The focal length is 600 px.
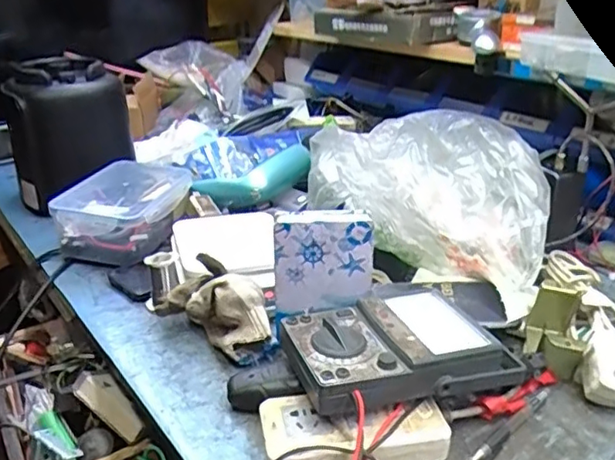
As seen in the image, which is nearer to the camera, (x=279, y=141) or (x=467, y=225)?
(x=467, y=225)

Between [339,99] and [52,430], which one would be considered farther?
[339,99]

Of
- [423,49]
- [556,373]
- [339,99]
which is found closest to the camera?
[556,373]

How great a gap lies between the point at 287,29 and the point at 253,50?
0.597ft

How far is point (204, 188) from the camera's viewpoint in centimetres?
94.5

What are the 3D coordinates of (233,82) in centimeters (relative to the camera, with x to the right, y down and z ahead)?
(-15.8, -31.5, 128.7)

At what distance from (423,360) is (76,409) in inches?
16.05

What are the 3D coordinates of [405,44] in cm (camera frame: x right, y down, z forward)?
(14.4, -27.4, 88.8)

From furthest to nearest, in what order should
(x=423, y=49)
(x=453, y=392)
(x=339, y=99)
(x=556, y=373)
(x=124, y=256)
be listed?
(x=339, y=99)
(x=423, y=49)
(x=124, y=256)
(x=556, y=373)
(x=453, y=392)

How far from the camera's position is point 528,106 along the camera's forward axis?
0.963 meters

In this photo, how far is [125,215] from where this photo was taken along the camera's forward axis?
801 mm

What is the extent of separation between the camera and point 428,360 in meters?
0.488

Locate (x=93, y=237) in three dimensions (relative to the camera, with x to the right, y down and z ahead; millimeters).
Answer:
(-281, 10, 792)

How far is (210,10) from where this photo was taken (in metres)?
1.454

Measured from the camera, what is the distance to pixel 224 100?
1220 mm

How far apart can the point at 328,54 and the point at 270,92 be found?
0.811 feet

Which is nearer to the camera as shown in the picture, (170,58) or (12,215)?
(12,215)

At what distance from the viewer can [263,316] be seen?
62.8cm

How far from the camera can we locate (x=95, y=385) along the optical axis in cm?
66.2

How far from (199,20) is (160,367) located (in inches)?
42.30

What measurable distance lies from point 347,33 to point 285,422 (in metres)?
0.703

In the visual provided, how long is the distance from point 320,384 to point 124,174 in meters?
0.524

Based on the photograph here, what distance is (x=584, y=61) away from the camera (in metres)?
0.645
